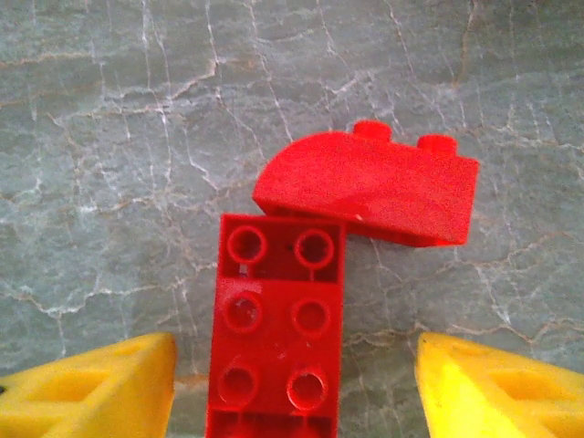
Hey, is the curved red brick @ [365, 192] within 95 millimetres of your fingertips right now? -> yes
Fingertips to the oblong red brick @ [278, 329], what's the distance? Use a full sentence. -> The Euclidean distance from the gripper fingertips to the oblong red brick @ [278, 329] is 1.2 centimetres.
